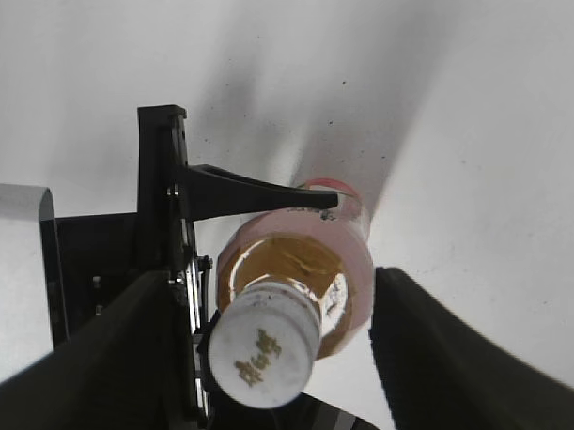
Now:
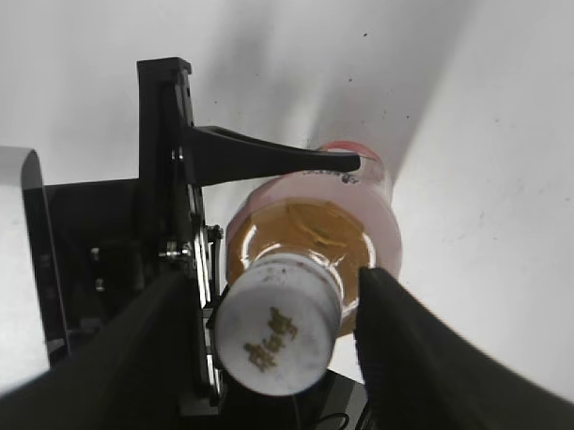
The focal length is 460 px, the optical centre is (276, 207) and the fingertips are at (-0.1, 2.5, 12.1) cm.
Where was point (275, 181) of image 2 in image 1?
[262, 217]
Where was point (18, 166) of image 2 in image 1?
[36, 203]
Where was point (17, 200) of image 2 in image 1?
[35, 233]
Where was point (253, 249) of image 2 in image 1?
[241, 278]
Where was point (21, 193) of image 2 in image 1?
[38, 227]
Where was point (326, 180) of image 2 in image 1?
[307, 217]
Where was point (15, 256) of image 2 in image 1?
[31, 283]
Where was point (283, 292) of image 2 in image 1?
[269, 315]
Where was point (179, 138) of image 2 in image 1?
[175, 176]
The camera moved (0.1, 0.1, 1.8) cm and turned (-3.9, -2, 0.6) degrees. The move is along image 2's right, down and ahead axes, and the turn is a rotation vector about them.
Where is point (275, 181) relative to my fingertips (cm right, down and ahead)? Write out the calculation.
Match in image 1: (262, 217)
Lens distortion: small
With the camera's turn undone = (262, 217) rotated by (3.9, 2, -0.6) degrees = (278, 186)
Parallax in y = 186 - 181 = 5 px, too small to triangulate
Estimated depth ≈ 15.0 cm
Right of the camera = (x - centre x) * depth / focal length = (275 - 276) * 15.0 / 460 = 0.0 cm
Down from the camera = (y - centre y) * depth / focal length = (181 - 207) * 15.0 / 460 = -0.8 cm
From the fingertips = (right, down, depth) - fingertips = (0.0, -0.8, 15.0) - (-0.1, 2.5, 12.1) = (0.1, -3.3, 2.9) cm
Is that point where the fingertips would close? no
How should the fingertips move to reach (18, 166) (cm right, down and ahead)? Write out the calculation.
Match in image 1: (36, 203)
Lens distortion: small
With the camera's turn undone = (36, 203) rotated by (3.9, 2, -0.6) degrees = (55, 174)
Parallax in x = 55 - 18 = 37 px
Pixels from centre = 55 - 276 = -221 px
Depth = (focal length * move right - pixels from centre * move ahead) / parallax = (460 * 0.1 - (-221) * 1.8) / 37 = (46 - (-397.8)) / 37 = 443.8 / 37 = 12.0 cm
Right of the camera = (x - centre x) * depth / focal length = (18 - 276) * 12.0 / 460 = -6.7 cm
Down from the camera = (y - centre y) * depth / focal length = (166 - 207) * 12.0 / 460 = -1.1 cm
From the fingertips = (right, down, depth) - fingertips = (-6.7, -1.1, 12.0) - (-0.1, 2.5, 12.1) = (-6.6, -3.6, -0.1) cm
Is that point where the fingertips would close? no
